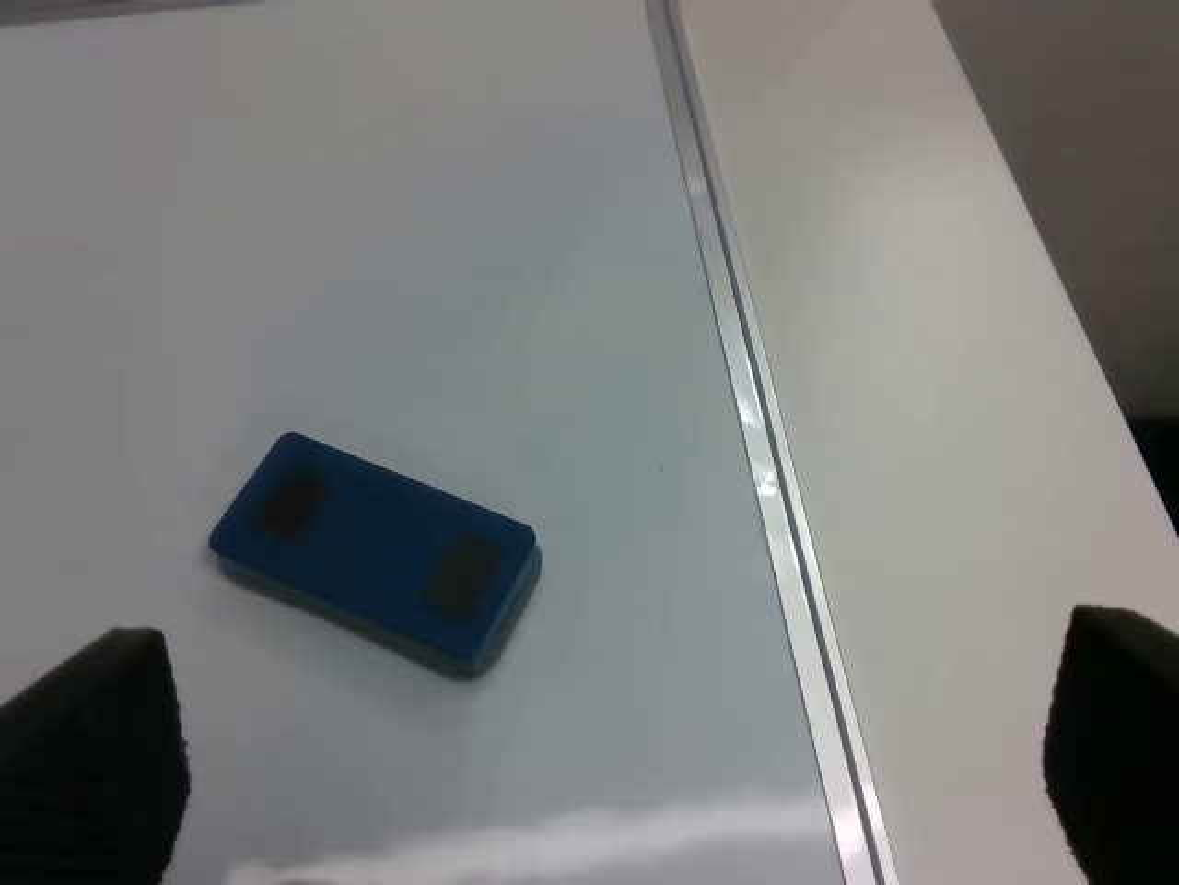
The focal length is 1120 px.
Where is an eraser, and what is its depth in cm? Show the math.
Pixel: (376, 554)
Opposite edges: (242, 490), (519, 615)
Size in the image = √((519 - 242)² + (615 - 490)²) = 304 px
True size ≈ 11.1 cm
Distance = focal length × true size / size in the image = 1120 × 11.1 / 304 = 40.9 cm
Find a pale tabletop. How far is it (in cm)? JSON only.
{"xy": [922, 369], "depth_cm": 49.1}
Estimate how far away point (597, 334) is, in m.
0.489
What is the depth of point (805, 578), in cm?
43.0
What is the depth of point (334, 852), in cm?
36.8
